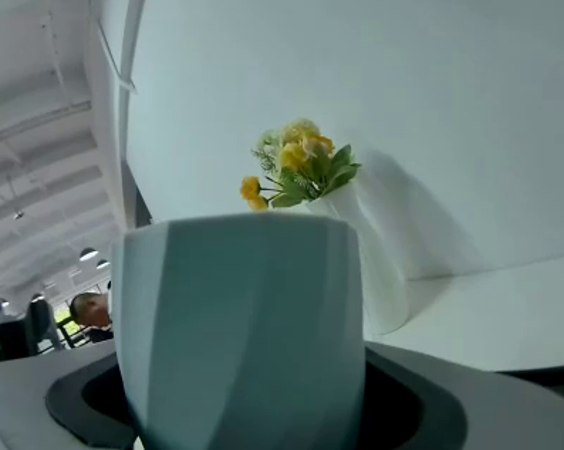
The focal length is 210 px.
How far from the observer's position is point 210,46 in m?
0.480

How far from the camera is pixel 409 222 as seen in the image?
1.197 feet

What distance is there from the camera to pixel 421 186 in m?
0.328

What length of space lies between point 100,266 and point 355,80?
6519 millimetres

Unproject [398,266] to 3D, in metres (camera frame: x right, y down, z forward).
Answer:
(0.235, 0.081, 0.411)

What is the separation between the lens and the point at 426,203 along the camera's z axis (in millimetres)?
332

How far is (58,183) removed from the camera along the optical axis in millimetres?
2780

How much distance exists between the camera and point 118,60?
0.820 m

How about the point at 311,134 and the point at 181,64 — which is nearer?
the point at 311,134

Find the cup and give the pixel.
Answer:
(239, 386)

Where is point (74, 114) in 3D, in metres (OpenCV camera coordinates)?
(-2.510, -1.419, 1.746)

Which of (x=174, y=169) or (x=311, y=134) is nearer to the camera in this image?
(x=311, y=134)

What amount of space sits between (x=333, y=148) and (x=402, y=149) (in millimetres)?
119

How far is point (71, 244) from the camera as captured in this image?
12.074ft

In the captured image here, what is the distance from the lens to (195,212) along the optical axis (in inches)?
39.53

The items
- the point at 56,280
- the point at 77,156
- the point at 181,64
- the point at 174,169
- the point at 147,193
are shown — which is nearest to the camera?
the point at 181,64

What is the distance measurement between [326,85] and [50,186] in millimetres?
5005

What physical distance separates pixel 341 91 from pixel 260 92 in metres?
0.205
